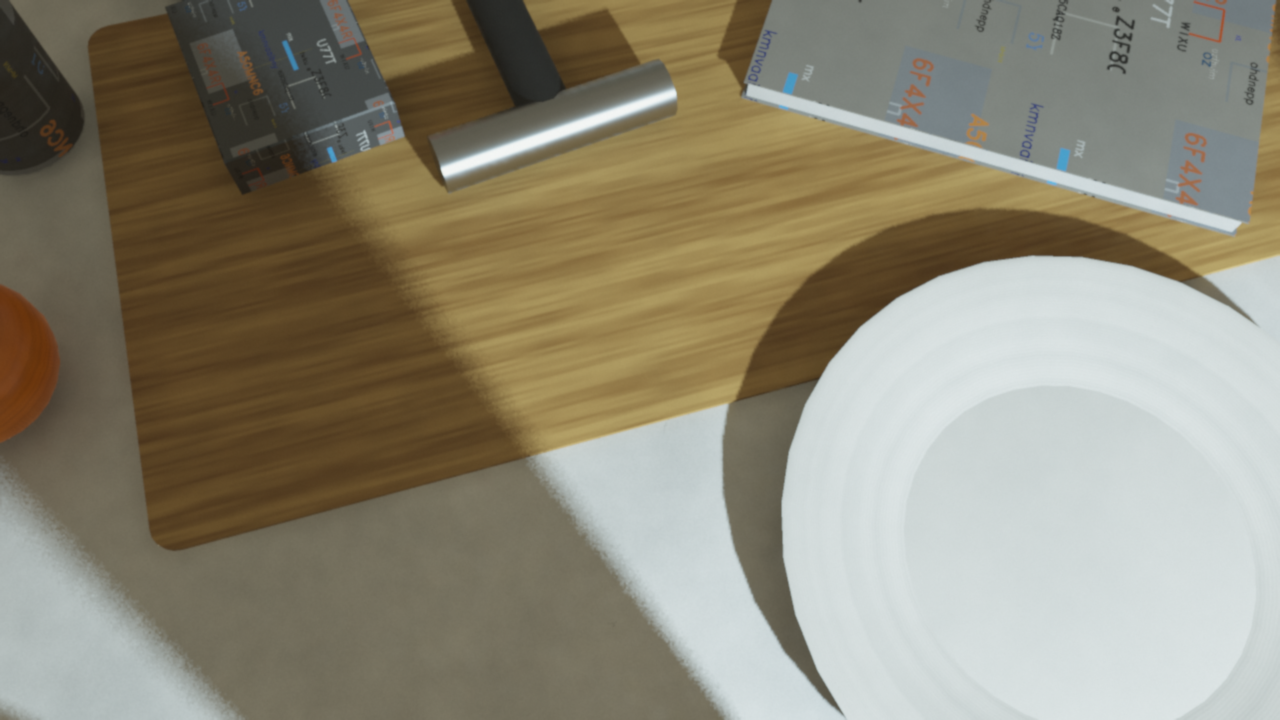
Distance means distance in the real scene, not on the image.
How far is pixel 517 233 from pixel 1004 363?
0.218 m

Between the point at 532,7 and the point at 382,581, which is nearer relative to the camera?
the point at 382,581

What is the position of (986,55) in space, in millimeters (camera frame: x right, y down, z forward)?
(163, -143, 522)

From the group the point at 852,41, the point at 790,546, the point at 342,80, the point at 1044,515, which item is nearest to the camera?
the point at 790,546

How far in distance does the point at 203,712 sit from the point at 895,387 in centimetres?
29.7

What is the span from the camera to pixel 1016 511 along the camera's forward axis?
0.448 metres

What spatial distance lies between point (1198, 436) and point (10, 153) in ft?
1.702

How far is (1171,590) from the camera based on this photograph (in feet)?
1.435

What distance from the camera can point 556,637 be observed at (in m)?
0.427

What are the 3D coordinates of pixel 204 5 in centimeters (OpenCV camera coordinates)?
(-19.7, -16.1, 50.2)

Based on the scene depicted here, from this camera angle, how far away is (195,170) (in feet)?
1.640

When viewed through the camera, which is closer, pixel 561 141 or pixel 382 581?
pixel 382 581

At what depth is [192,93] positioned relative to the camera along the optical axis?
0.516m

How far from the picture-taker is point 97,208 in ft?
1.620

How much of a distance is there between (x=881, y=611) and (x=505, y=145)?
9.80 inches

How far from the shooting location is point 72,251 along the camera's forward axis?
485 mm

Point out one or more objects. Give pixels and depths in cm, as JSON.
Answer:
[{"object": "box", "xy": [284, 84], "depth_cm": 48.7}]

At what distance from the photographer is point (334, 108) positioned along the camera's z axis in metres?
0.483
